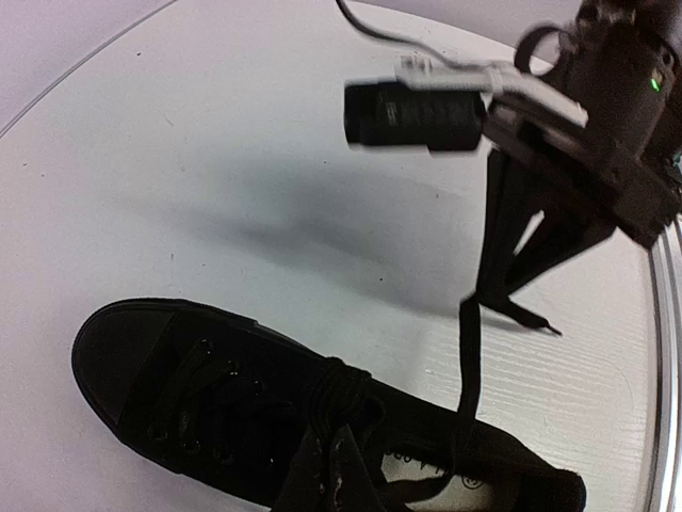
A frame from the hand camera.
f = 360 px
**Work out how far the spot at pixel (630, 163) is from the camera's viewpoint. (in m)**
It's about 0.094m away.

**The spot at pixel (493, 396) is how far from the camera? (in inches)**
About 7.5in.

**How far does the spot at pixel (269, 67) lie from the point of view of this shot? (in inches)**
It's 13.9in away.

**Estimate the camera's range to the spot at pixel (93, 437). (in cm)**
I'd say 16.1cm.

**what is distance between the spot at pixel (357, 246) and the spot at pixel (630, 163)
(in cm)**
Roughly 17.1cm in a straight line.

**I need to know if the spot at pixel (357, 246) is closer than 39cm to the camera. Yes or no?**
Yes.

